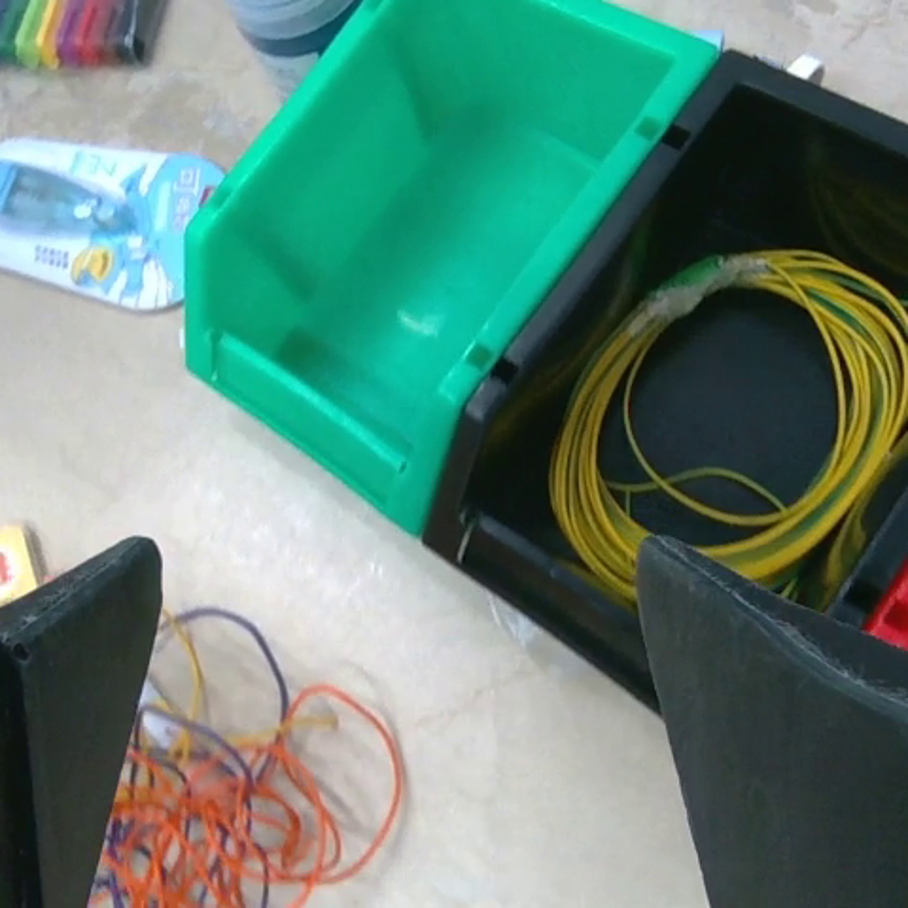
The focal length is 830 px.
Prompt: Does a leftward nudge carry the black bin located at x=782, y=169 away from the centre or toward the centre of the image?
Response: toward the centre

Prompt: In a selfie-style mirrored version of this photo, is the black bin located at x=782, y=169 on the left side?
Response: yes

